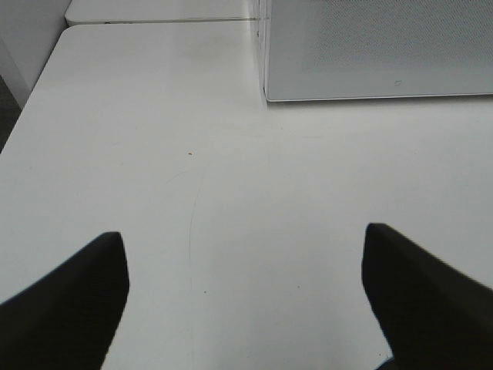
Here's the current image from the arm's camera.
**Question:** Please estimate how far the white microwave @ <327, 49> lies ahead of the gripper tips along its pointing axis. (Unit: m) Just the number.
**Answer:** 0.386

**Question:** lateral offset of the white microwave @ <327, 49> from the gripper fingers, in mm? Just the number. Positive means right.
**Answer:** +107

